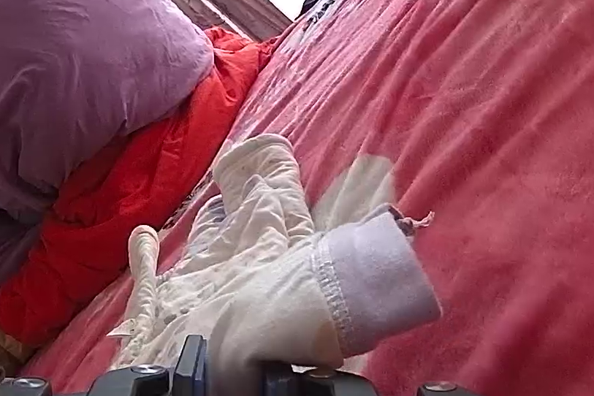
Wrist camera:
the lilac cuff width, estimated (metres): 0.02
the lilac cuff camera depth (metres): 0.11
